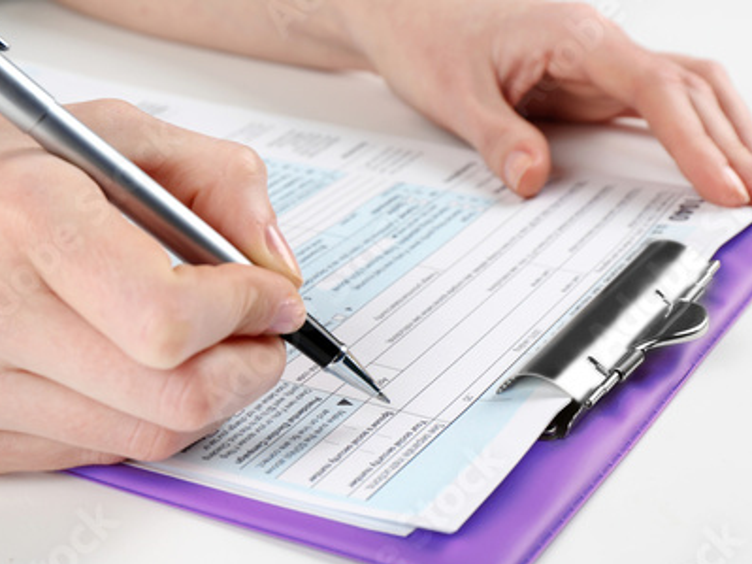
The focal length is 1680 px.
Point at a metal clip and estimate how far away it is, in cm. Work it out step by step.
Pixel: (622, 329)
Edges: (541, 436), (702, 257)
Span in pixels = sqrt((702 - 541)^2 + (436 - 257)^2) = 241 px
Physical span ≈ 7.3 cm
Depth = focal length * physical span / span in pixels = 1680 * 7.3 / 241 = 50.9 cm
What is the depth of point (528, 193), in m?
0.619
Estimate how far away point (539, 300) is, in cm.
53.9
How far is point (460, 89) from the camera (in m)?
0.667
